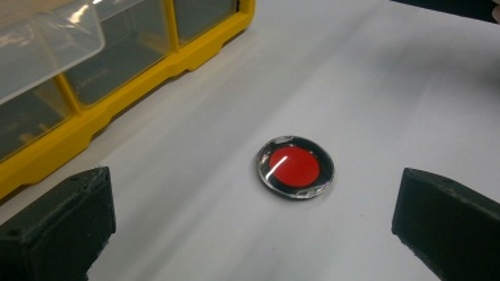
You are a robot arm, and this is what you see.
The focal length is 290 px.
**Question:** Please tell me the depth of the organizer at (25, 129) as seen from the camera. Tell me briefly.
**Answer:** 216 mm from the camera.

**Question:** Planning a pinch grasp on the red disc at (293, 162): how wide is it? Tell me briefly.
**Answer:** roughly 41 mm

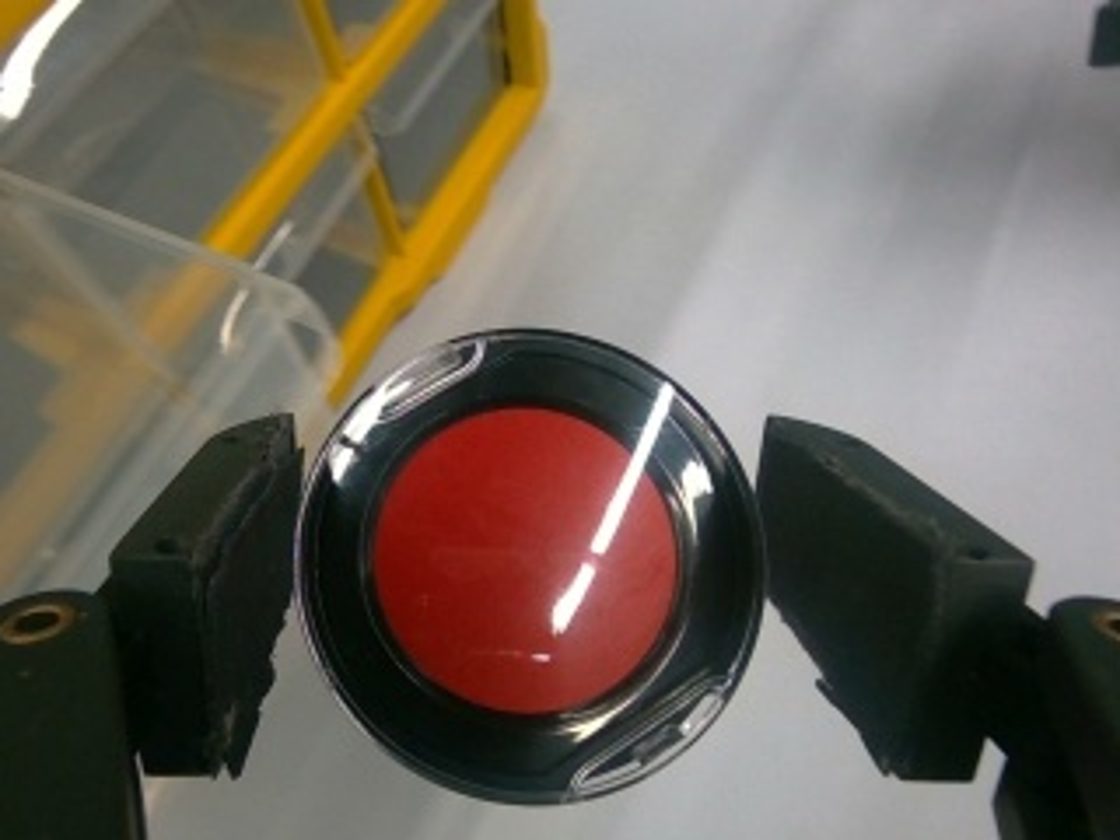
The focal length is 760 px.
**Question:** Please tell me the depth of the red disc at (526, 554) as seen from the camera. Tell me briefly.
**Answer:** 83 mm from the camera.

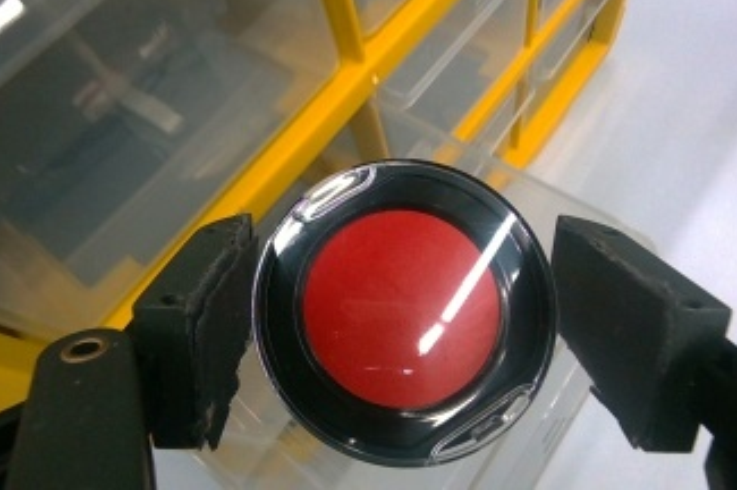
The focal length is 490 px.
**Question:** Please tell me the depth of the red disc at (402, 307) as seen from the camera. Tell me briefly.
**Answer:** 83 mm from the camera.

